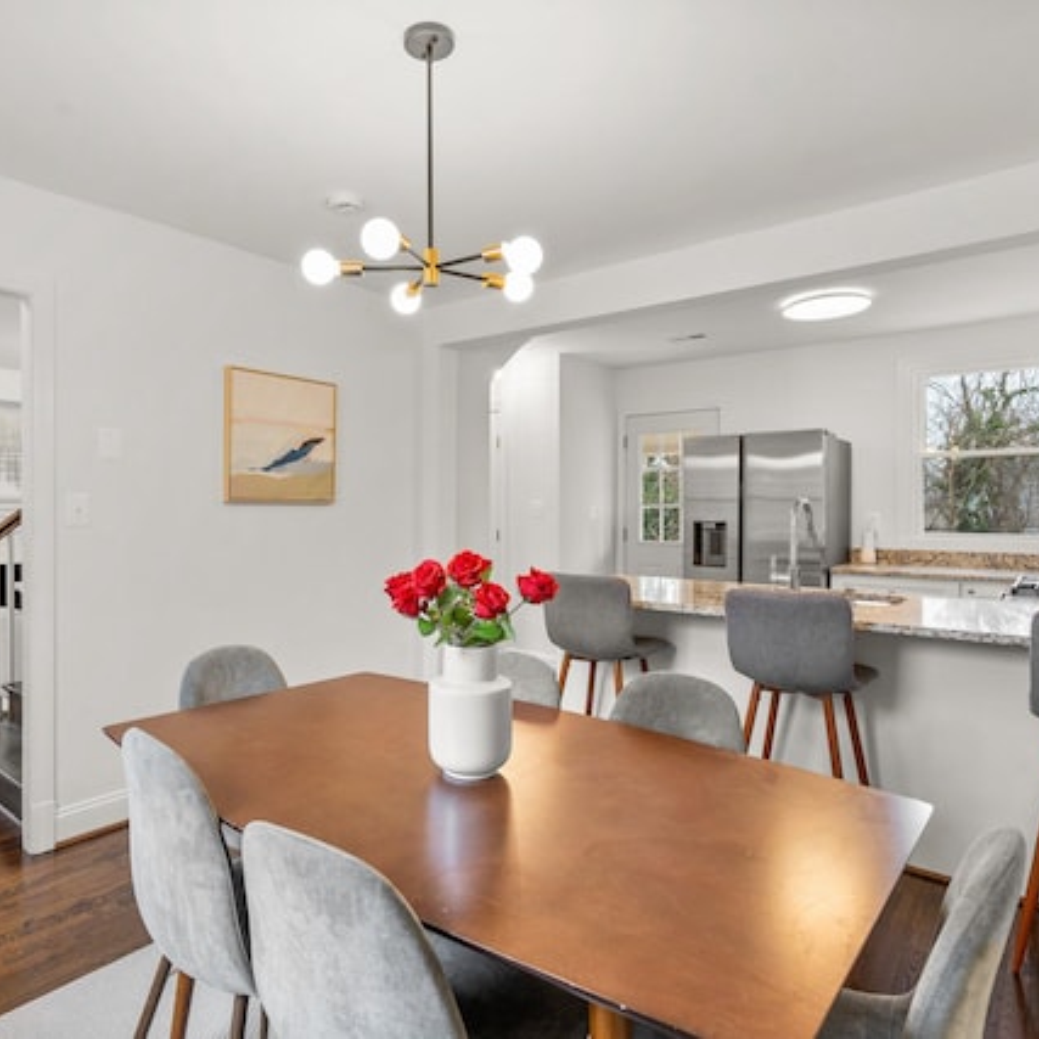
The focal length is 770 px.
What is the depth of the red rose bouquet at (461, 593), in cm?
152.3
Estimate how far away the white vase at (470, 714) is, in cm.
150.6
